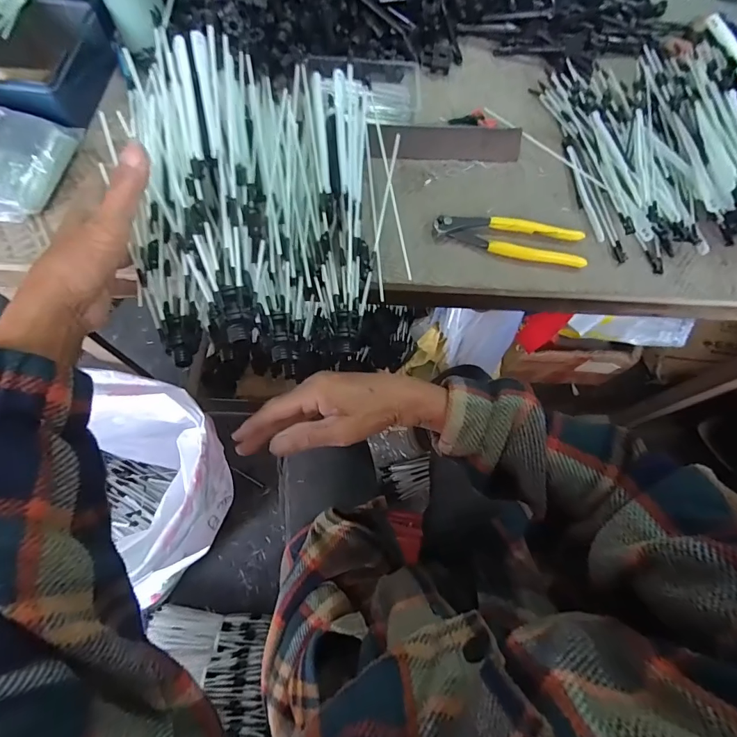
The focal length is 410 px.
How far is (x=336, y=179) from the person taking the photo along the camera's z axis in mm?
383

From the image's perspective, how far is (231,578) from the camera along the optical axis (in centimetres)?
103.5

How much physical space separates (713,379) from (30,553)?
1.464 meters

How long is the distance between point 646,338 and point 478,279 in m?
0.867

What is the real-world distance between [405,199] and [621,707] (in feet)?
1.467

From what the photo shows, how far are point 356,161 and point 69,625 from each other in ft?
1.352

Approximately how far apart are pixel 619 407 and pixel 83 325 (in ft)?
4.951

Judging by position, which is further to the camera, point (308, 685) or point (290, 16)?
point (290, 16)

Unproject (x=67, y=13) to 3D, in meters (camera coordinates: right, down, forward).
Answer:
(-0.349, -0.412, 0.460)

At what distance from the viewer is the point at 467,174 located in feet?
1.584

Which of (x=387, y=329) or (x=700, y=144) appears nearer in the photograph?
(x=700, y=144)

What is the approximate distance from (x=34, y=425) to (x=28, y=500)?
0.131ft

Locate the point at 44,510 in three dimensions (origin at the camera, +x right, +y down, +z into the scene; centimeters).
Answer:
(-16.7, 7.3, 21.3)

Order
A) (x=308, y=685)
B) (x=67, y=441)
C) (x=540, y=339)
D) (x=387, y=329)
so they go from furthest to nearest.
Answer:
(x=540, y=339)
(x=387, y=329)
(x=308, y=685)
(x=67, y=441)

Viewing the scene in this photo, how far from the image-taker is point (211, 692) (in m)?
0.798

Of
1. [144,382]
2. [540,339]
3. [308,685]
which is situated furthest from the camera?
[540,339]

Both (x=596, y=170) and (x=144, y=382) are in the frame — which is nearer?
(x=596, y=170)

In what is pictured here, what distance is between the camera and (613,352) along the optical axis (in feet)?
3.643

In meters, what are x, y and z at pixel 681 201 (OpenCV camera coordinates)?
(0.373, -0.200, 0.478)

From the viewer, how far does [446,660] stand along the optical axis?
0.274 metres

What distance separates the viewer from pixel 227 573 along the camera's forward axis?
103.9 cm

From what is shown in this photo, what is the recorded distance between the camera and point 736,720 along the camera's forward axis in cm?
16.9

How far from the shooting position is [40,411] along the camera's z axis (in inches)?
8.86
